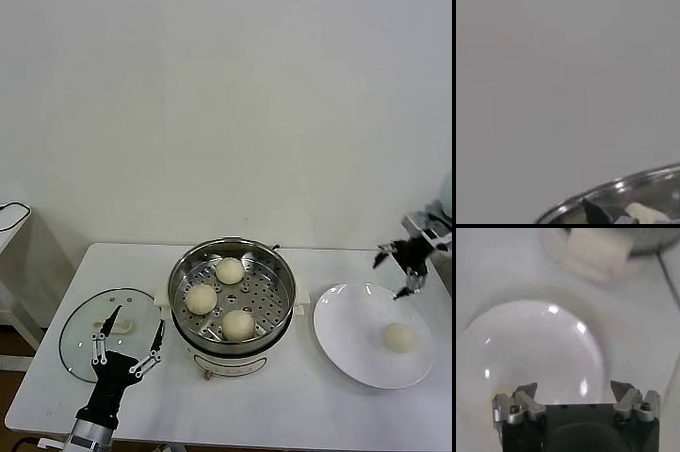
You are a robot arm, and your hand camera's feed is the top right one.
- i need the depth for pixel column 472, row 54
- 0.629 m
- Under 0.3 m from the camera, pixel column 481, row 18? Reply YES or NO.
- NO
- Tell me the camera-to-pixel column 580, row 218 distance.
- 0.464 m
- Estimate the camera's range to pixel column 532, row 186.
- 0.647 m
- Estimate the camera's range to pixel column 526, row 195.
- 0.643 m
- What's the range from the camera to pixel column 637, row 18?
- 0.730 m
